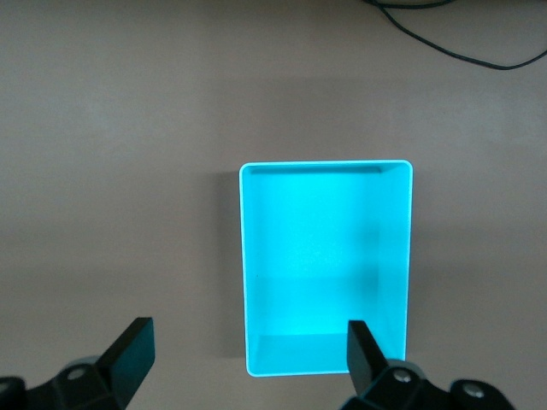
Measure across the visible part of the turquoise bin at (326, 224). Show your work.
Physical size ~ 32.2 cm
Edge pixels: (325, 162), (330, 373)
Size in the image = sqrt((330 - 325)**2 + (373 - 162)**2) = 211 px
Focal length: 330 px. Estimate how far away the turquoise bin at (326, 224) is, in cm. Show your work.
Distance = focal length * physical size / size in the image = 330 * 32.2 / 211 = 50.4 cm
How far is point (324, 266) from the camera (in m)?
0.57
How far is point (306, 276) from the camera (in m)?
0.57
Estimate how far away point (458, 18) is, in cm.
52.2
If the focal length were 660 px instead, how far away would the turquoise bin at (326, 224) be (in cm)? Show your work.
Distance = focal length * physical size / size in the image = 660 * 32.2 / 211 = 100.7 cm
